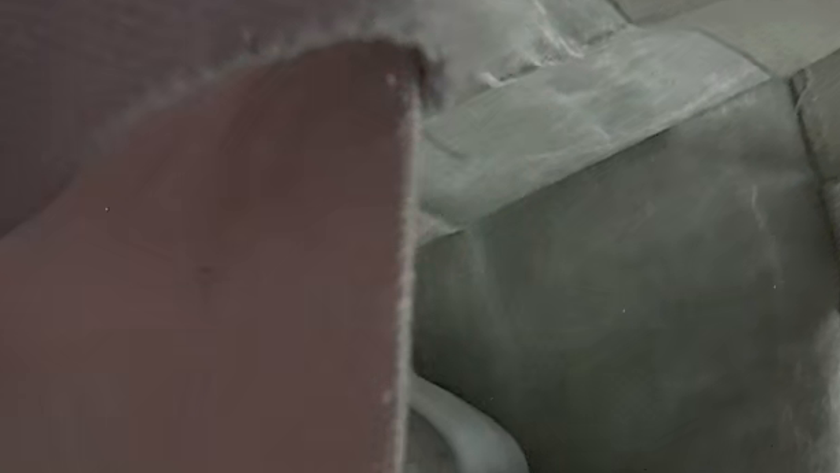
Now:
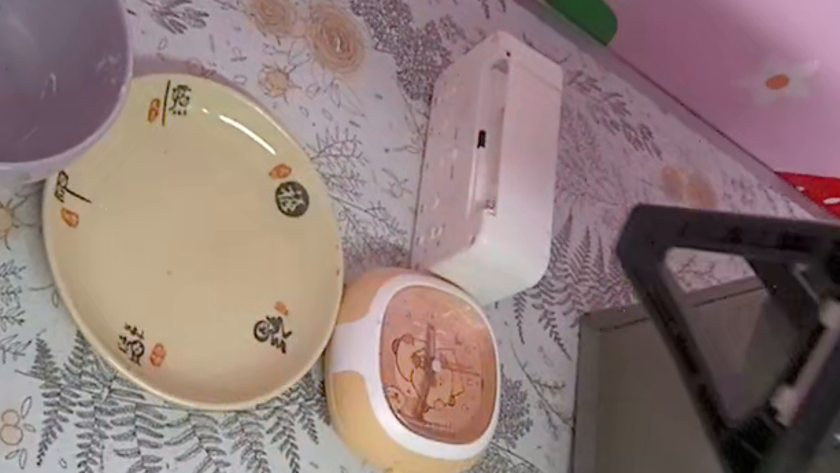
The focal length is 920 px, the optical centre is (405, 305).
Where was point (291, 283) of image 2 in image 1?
out of view
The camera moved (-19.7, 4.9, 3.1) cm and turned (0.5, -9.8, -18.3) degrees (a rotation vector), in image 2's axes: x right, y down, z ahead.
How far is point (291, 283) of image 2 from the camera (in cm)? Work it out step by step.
Match in image 1: out of view, so can't triangulate
Depth ≈ 46.1 cm
